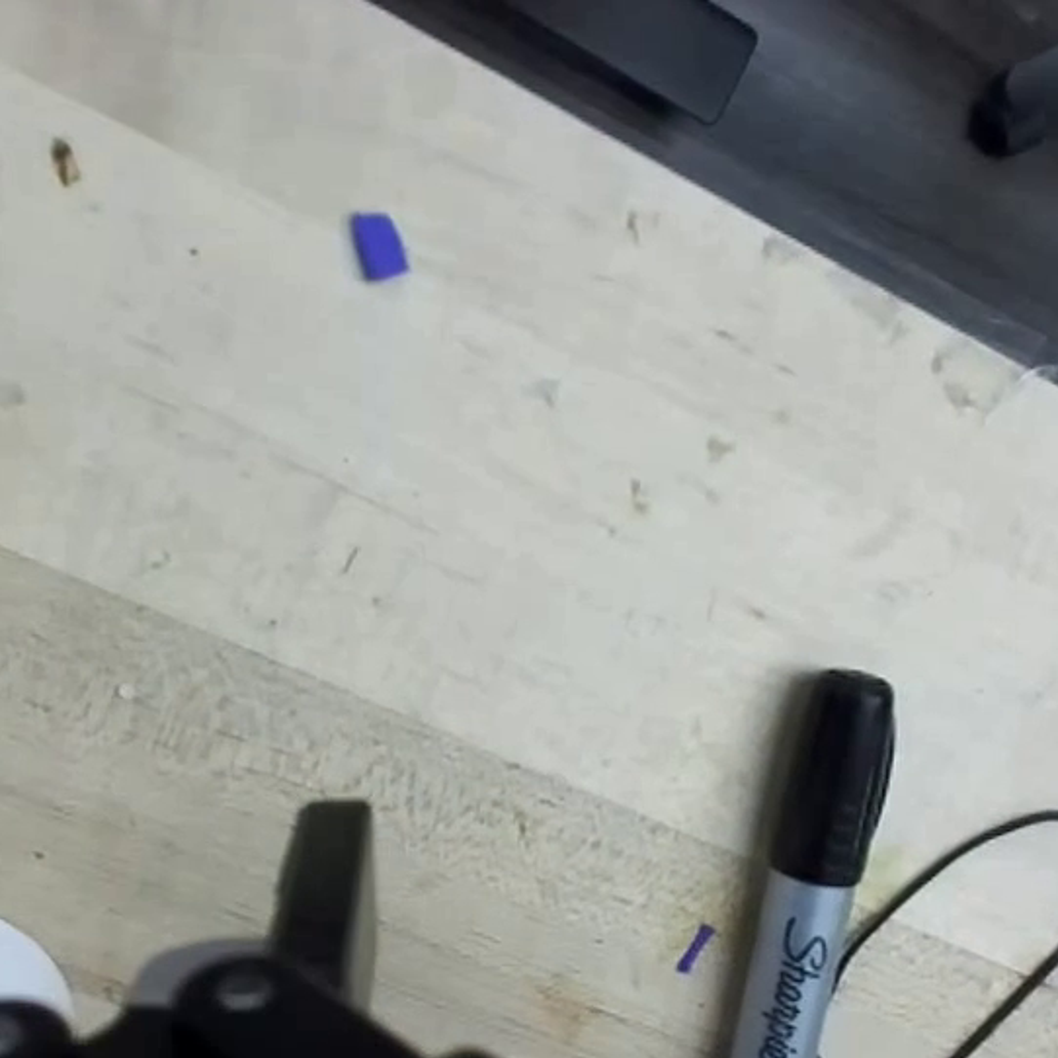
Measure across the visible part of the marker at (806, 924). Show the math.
Real size ≈ 2.3 cm
Edges: (752, 913), (845, 933)
Size in the image = sqrt((845 - 752)^2 + (933 - 913)^2) = 95 px
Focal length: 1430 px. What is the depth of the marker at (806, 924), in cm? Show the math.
Distance = focal length * real size / size in the image = 1430 * 2.3 / 95 = 34.6 cm
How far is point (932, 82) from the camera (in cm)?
124.1
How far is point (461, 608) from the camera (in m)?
0.334
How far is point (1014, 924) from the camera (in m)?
0.381
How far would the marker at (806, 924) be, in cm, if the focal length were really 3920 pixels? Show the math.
Distance = focal length * real size / size in the image = 3920 * 2.3 / 95 = 94.9 cm
